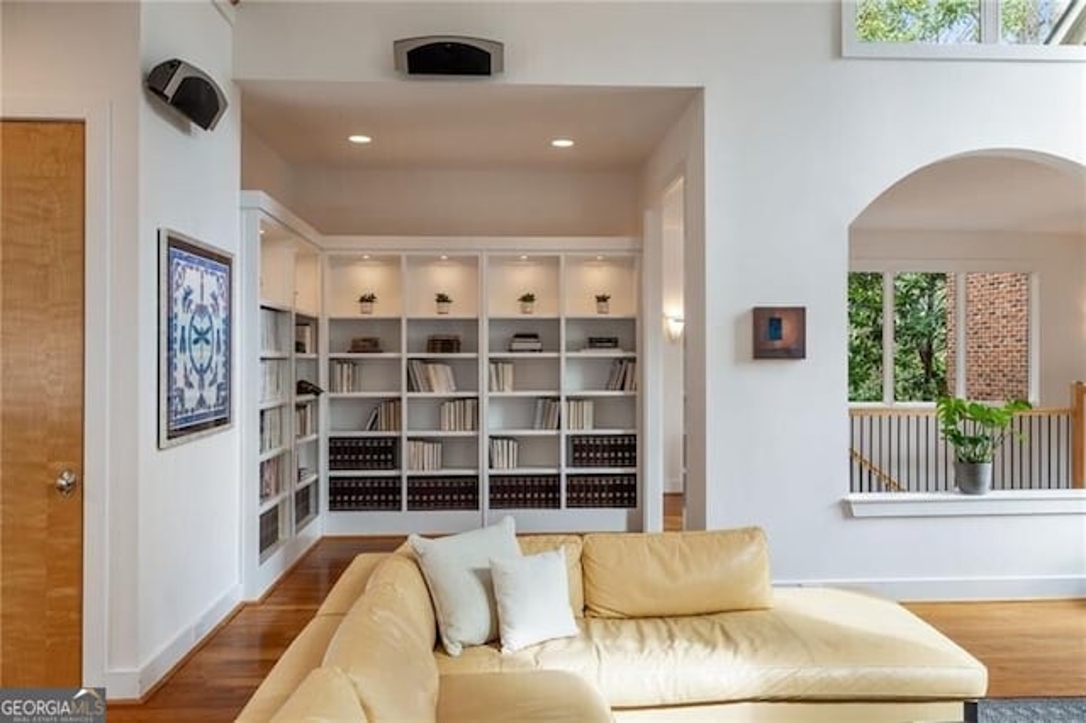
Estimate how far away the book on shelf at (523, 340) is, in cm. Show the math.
Edges: (509, 342), (541, 342)
True size ≈ 26.8 cm
Size in pixels = 541 - 509 = 32 px
Focal length ≈ 690 px
Depth = focal length · true size / size in pixels = 690 · 26.8 / 32 = 577.9 cm
